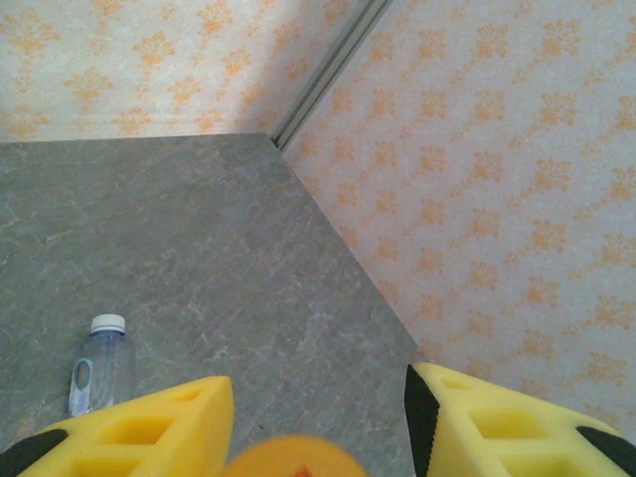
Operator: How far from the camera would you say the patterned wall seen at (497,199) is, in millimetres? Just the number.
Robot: 636
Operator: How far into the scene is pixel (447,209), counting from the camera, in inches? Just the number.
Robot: 27.2
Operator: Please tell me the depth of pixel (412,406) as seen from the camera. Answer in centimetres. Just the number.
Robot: 8.6
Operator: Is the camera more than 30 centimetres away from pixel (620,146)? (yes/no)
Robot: yes
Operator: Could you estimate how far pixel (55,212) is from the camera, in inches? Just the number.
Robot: 19.0
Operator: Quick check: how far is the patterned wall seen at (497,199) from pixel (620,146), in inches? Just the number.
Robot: 6.7
